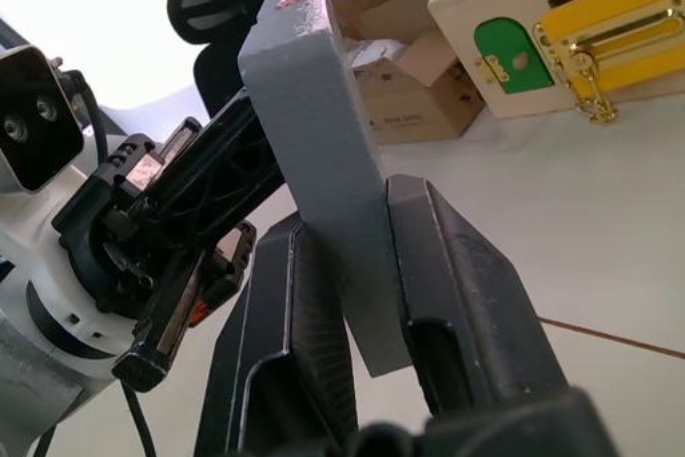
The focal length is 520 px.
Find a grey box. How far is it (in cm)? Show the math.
Location: (299, 80)
Edges: (293, 194), (376, 166)
Apparent span = sqrt((376 - 293)^2 + (194 - 166)^2) = 88 px
Actual span ≈ 1.5 cm
Distance from the camera = focal length * actual span / apparent span = 520 * 1.5 / 88 = 8.9 cm
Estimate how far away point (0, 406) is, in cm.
19.1
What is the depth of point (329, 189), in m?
0.089
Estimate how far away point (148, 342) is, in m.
0.130
